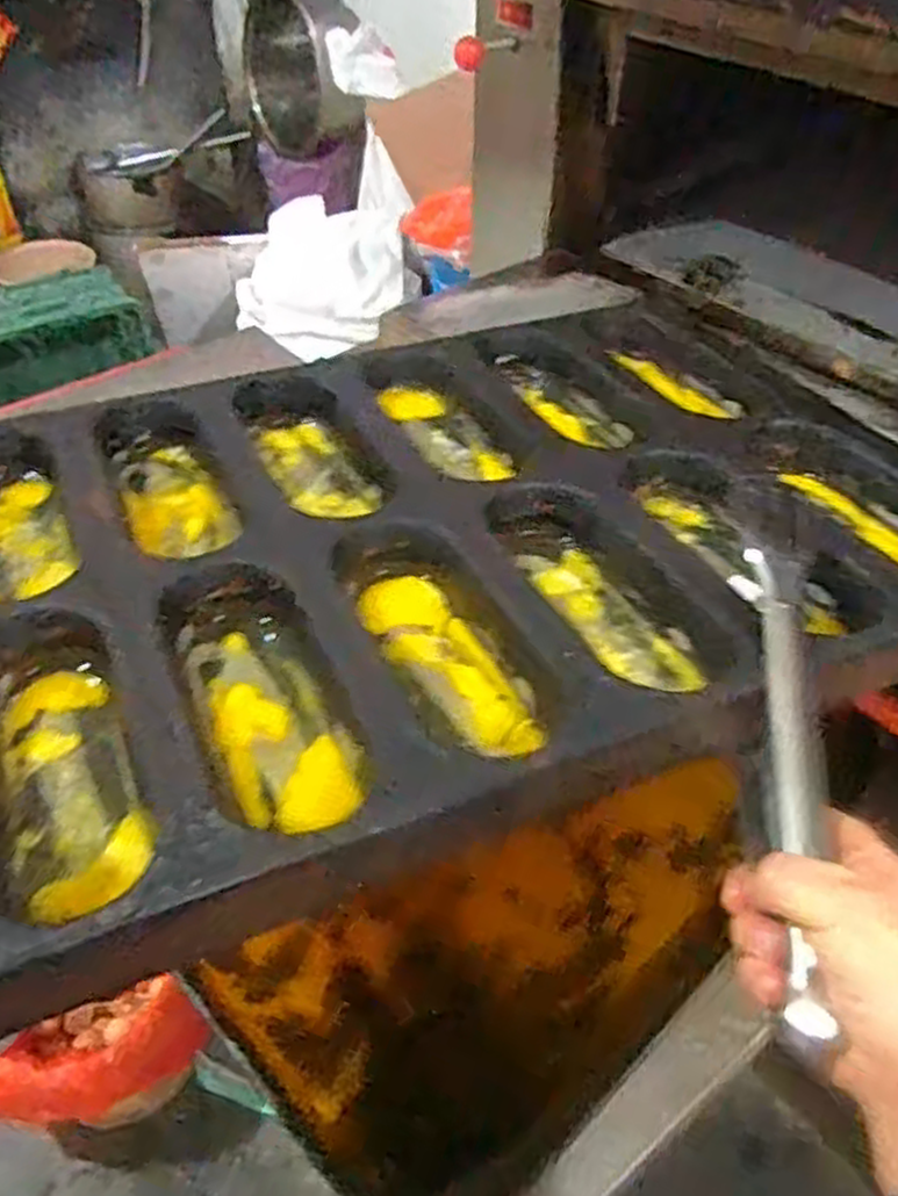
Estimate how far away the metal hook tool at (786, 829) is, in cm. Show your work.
Opposite edges: (776, 546), (809, 1056)
Real size parallel to the image plane ≈ 22.6 cm
Apparent size = √((809 - 776)² + (1056 - 546)²) = 511 px
Focal length ≈ 890 px
Distance from the camera = focal length · real size / apparent size = 890 · 22.6 / 511 = 39.4 cm
